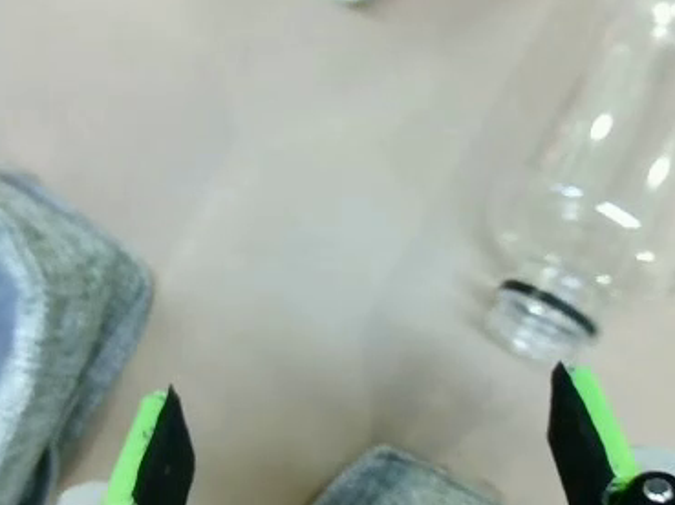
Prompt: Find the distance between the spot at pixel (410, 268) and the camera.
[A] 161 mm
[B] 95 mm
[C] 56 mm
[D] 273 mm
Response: [D] 273 mm

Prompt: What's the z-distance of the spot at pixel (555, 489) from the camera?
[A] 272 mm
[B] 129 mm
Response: [A] 272 mm

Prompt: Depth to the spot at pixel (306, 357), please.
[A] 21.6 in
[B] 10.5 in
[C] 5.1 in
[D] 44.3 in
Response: [B] 10.5 in

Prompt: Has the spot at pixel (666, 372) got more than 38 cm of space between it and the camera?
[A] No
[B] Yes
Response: [A] No

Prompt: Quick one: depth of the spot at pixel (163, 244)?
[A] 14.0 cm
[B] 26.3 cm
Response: [B] 26.3 cm

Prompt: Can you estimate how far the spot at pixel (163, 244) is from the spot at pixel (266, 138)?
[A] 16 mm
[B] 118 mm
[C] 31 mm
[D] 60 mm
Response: [D] 60 mm

